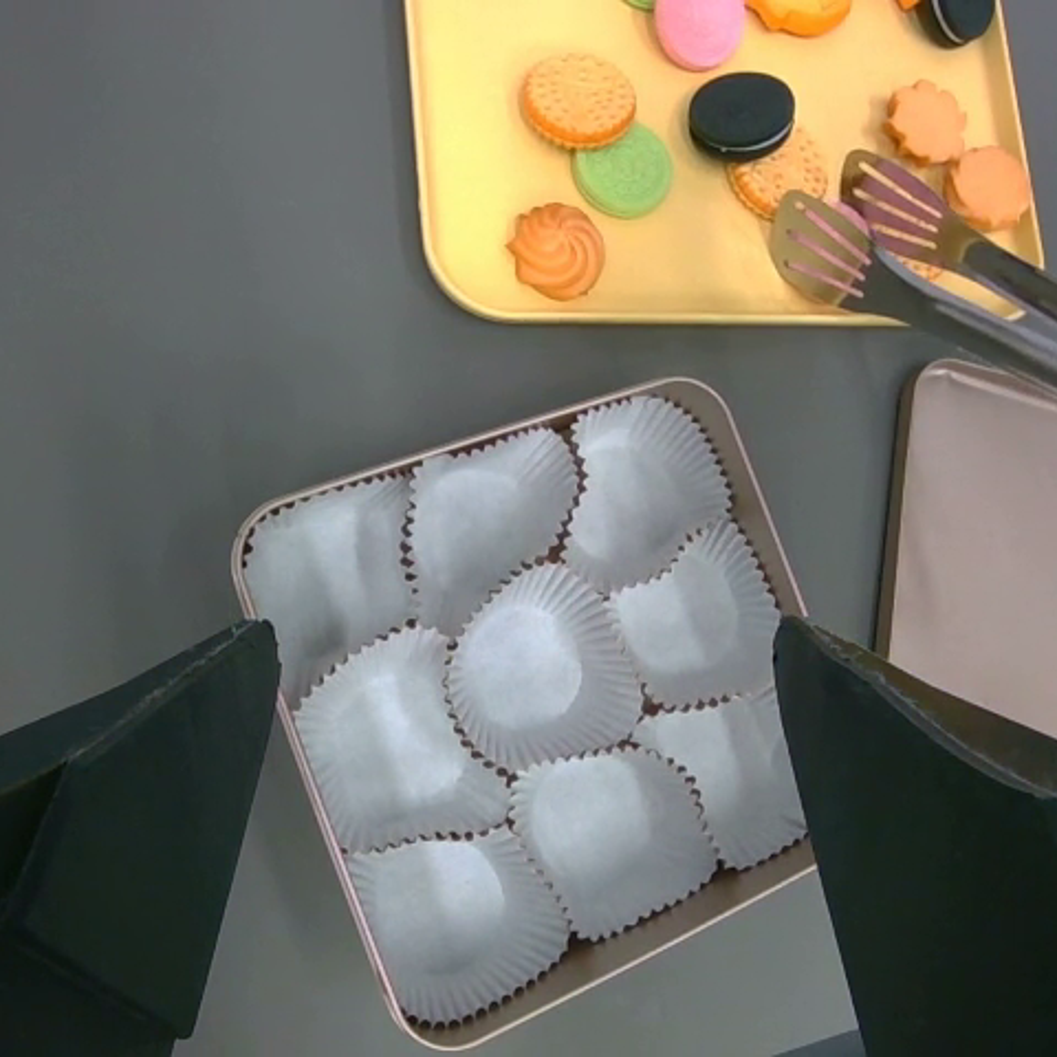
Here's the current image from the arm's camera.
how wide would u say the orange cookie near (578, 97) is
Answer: 4.8 centimetres
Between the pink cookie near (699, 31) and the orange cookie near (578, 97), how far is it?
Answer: 7.2 centimetres
